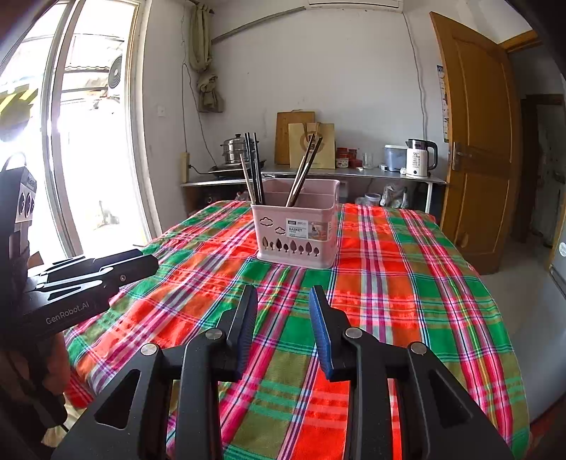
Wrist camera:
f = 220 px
Depth comparison of the pink utensil basket at [297, 237] and the plaid tablecloth at [396, 283]: the farther is the pink utensil basket.
The z-distance from the camera to point [255, 204] is 0.39 m.
Measured from the camera, point [208, 200] is 1.64 m away.
Along the camera's viewing axis, the white kettle at [420, 158] is 1.02 m out.
The actual distance between the white kettle at [420, 158] and point [208, 200] is close to 1.53 m.
From the lens, point [266, 299] is about 0.31 m away.
Measured point to point, the plaid tablecloth at [396, 283] and the pink utensil basket at [297, 237] are 0.19 m apart.
Looking through the camera, point [392, 241] is about 0.44 m away.
